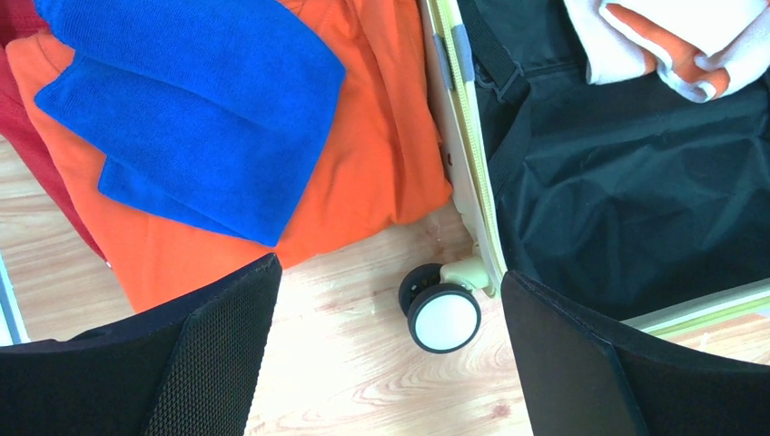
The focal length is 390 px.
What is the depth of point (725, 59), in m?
0.300
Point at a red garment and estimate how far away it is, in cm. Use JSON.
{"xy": [23, 131], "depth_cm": 26.9}
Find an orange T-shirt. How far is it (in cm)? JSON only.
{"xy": [378, 186], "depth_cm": 29.4}
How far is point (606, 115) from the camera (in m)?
0.332
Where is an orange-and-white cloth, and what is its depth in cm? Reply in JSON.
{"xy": [698, 41], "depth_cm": 29.6}
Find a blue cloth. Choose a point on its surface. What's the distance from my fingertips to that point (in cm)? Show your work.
Where the fingertips would meet: pixel (389, 271), depth ≈ 14.9 cm
Blue cloth: pixel (196, 90), depth ≈ 23.6 cm
Ahead = object depth - fingertip depth = 23.6 - 14.9 = 8.7 cm
Right of the fingertips ≈ -11.8 cm
Down from the fingertips ≈ -9.8 cm
Total distance = sqrt(ahead^2 + right^2 + down^2) = sqrt(8.7^2 + (-11.8)^2 + (-9.8)^2) = 17.6 cm
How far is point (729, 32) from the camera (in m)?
0.294
